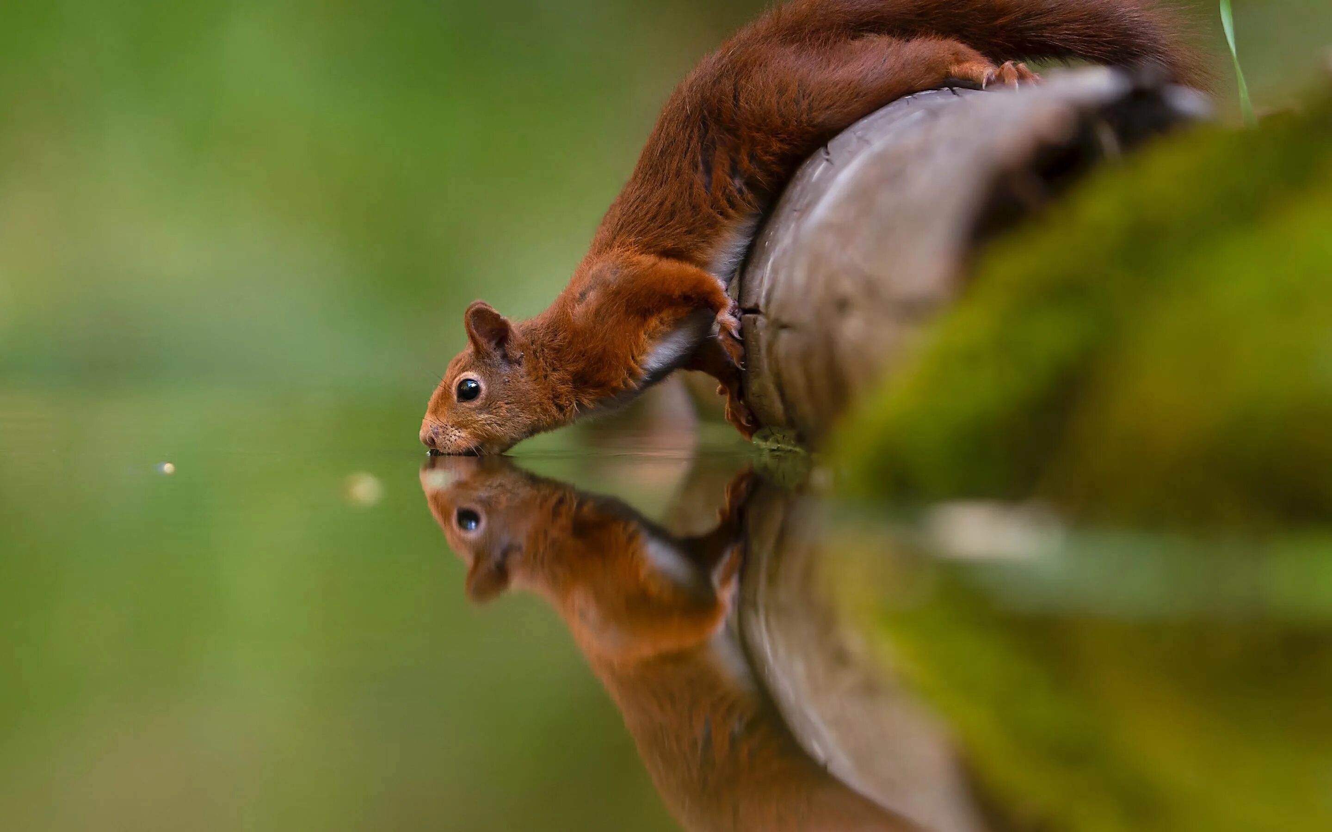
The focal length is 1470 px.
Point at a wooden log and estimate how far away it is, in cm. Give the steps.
Location: (916, 224)
Endpoints: (745, 380), (1120, 72)
Size in the image = √((1120 - 745)² + (380 - 72)²) = 485 px
Real size ≈ 14.0 cm
Distance from the camera = focal length · real size / size in the image = 1470 · 14.0 / 485 = 42.4 cm
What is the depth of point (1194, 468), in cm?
30.1
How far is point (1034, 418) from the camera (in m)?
0.334
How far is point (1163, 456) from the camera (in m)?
0.304
